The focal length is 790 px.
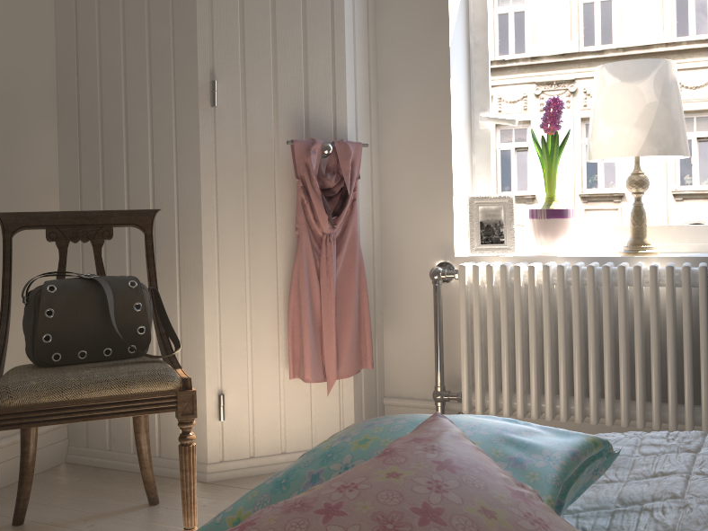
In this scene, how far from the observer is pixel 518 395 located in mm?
2689

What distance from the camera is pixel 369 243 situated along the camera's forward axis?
9.61 feet

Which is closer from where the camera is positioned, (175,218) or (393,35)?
(175,218)

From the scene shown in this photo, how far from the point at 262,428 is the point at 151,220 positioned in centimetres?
79

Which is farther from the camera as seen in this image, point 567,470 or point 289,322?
point 289,322

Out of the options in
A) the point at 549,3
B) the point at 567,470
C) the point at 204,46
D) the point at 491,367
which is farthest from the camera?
the point at 549,3

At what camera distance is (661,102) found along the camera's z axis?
2.55 m

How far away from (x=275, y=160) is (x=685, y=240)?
1475 mm

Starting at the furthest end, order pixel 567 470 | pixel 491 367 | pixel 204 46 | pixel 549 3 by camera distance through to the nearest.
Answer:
pixel 549 3
pixel 491 367
pixel 204 46
pixel 567 470

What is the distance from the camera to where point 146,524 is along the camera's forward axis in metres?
2.29

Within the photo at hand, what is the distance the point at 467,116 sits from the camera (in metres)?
3.07

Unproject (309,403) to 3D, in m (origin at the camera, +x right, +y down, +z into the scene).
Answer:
(-0.15, 0.47, 2.75)

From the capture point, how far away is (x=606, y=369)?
2566 millimetres

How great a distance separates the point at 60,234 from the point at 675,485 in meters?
1.94

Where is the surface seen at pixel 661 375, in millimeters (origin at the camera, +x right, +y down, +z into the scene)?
(1004, 356, 2613)

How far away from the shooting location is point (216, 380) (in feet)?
8.63

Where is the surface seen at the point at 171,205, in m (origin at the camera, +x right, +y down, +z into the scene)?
(-0.61, -0.20, 2.63)

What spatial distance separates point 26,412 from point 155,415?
81 centimetres

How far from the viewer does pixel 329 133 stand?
2721 millimetres

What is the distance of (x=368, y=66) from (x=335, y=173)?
0.50 metres

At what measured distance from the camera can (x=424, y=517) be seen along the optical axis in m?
0.55

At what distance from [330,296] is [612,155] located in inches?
41.1

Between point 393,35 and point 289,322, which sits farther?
point 393,35
